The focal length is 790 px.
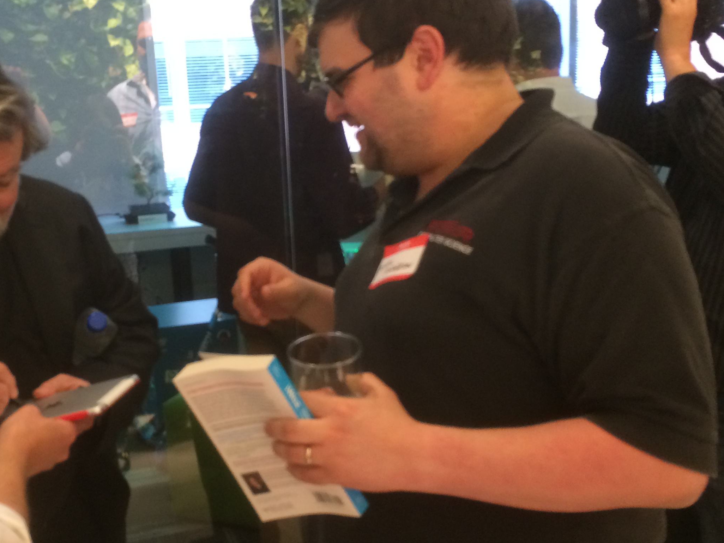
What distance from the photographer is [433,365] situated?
982mm

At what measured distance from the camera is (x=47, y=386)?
1387mm

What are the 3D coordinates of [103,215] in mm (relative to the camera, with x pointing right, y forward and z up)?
(-687, 2039, 149)

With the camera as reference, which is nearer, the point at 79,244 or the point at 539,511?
the point at 539,511

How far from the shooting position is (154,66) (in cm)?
201

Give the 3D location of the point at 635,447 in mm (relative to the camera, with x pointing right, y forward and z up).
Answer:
(288, 858, -186)

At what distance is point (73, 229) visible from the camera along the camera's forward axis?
5.17ft

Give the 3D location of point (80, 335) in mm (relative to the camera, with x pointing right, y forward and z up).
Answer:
(-567, 1540, -129)

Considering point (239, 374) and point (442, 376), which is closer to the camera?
point (239, 374)

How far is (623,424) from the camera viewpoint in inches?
33.8

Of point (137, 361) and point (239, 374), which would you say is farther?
point (137, 361)

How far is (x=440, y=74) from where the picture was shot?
102 cm

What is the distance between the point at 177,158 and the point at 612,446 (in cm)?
149

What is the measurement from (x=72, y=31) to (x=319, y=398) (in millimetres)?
1459

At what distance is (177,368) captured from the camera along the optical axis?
7.09 feet

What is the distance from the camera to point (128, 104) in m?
2.01

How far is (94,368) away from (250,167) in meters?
0.76

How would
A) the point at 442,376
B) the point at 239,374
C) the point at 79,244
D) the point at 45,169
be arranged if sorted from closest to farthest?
the point at 239,374, the point at 442,376, the point at 79,244, the point at 45,169

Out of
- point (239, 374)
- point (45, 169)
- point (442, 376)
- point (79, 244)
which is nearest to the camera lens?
point (239, 374)

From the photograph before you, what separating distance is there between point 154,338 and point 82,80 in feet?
2.43

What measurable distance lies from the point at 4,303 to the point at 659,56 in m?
1.41

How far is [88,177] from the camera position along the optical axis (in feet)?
6.66

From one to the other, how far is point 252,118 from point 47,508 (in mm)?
1095
